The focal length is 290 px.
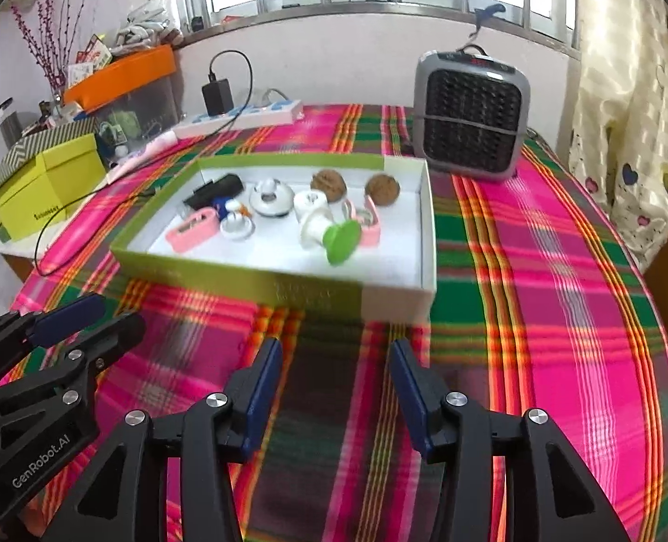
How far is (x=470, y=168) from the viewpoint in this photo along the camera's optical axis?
0.251 meters

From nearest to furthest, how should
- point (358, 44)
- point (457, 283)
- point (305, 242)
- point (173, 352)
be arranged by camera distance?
point (173, 352)
point (457, 283)
point (305, 242)
point (358, 44)

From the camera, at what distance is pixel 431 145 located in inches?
9.92

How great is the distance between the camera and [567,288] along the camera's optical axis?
0.165 m

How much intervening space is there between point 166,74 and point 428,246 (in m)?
0.661

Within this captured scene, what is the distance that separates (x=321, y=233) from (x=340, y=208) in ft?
0.182

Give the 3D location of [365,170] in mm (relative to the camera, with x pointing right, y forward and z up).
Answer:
(28, 244, 90)

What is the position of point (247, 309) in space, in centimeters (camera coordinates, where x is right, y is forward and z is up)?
(-5.5, 17.5, -2.4)

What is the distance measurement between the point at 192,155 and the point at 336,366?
0.385m

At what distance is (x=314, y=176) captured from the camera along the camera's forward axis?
0.233 m

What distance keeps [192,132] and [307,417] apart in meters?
0.506

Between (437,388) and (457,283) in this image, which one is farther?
(457,283)

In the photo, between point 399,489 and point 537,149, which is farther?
point 537,149

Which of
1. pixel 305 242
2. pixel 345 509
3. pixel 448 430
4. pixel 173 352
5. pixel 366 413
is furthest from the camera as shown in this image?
pixel 305 242

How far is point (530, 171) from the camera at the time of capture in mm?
291

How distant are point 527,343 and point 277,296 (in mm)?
157

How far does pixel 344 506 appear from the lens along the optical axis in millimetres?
97

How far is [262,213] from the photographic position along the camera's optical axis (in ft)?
0.745

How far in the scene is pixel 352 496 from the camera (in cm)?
10.1

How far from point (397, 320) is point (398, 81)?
53.0cm

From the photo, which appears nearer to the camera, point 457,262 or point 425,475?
point 425,475

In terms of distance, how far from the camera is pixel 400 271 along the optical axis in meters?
0.188

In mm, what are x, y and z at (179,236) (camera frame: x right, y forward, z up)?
(-124, 205, 28)
